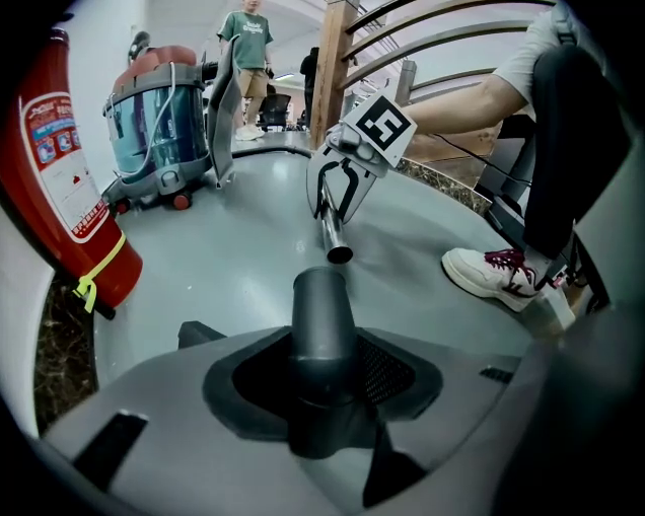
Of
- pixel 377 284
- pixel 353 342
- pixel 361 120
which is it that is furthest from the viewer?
pixel 377 284

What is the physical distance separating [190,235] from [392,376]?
0.380m

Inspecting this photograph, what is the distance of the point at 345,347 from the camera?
0.075m

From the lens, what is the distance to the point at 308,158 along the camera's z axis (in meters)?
0.793

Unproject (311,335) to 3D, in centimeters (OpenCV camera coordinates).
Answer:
(-0.6, 4.2, 7.9)

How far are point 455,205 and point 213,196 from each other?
1074mm

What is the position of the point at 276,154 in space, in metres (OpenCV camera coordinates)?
(-0.282, -0.633, 0.805)

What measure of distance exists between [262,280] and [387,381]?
201mm

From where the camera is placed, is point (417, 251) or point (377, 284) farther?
point (417, 251)

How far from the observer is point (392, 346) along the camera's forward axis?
6.8cm

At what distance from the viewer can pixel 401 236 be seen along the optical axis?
340 millimetres

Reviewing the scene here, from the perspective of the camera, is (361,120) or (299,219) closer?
(361,120)

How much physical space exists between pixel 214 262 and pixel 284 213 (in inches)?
7.41

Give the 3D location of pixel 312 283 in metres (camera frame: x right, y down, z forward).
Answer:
(-0.007, 0.017, 0.103)

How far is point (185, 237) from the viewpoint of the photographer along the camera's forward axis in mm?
251

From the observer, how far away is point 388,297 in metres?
0.220

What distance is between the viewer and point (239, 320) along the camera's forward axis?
169 millimetres

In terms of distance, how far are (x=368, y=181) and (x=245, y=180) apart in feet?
1.470

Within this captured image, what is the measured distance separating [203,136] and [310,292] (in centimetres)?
59.6

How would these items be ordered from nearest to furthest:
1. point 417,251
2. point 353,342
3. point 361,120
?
1. point 353,342
2. point 361,120
3. point 417,251

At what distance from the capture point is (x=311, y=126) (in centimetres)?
93.1

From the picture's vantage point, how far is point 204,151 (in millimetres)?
360

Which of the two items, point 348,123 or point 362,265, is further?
point 362,265
